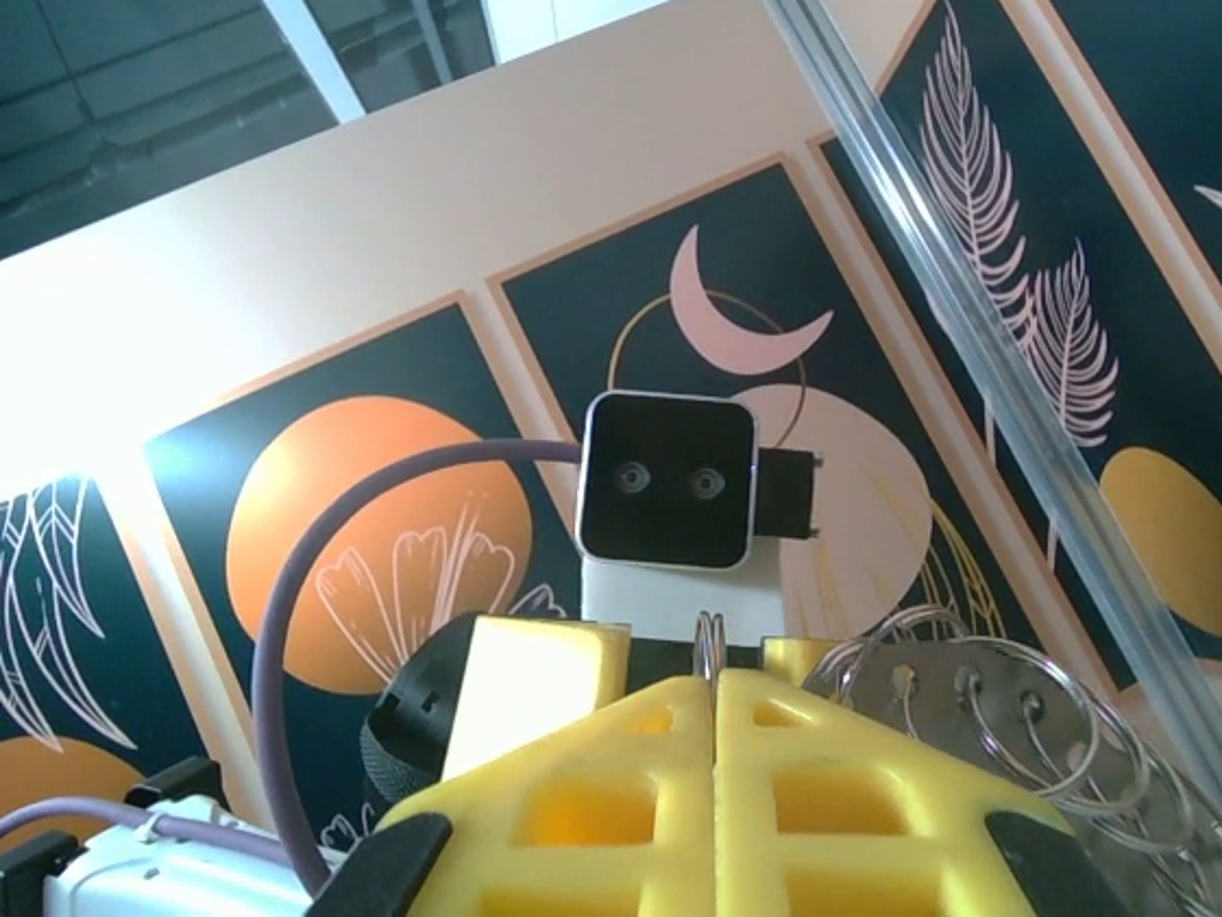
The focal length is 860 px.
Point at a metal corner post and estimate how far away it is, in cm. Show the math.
Location: (1135, 613)
Edge pixels: (976, 382), (1022, 357)
Apparent size = √((1022 - 976)² + (382 - 357)²) = 52 px
Real size ≈ 4.9 cm
Depth = focal length · real size / apparent size = 860 · 4.9 / 52 = 81.0 cm
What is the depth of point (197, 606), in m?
0.739
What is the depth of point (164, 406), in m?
0.763
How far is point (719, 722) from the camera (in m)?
0.078
